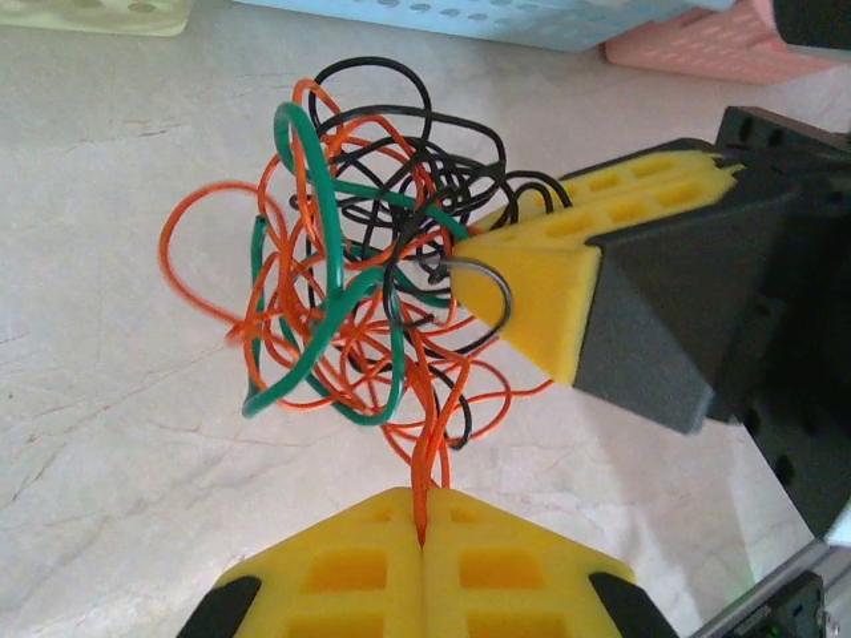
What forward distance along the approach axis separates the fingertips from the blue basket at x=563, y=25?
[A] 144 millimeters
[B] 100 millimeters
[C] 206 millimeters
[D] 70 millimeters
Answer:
[C] 206 millimeters
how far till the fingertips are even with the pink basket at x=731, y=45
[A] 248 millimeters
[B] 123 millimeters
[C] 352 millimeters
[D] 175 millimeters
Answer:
[A] 248 millimeters
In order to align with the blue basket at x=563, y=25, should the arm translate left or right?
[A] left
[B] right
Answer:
[B] right
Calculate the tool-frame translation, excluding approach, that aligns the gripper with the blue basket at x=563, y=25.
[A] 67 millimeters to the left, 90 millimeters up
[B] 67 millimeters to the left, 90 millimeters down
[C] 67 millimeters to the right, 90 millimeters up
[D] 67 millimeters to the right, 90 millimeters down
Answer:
[C] 67 millimeters to the right, 90 millimeters up
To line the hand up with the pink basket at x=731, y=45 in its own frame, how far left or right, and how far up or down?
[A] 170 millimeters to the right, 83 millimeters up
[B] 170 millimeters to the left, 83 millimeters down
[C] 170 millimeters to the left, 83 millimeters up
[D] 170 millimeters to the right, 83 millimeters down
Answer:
[A] 170 millimeters to the right, 83 millimeters up
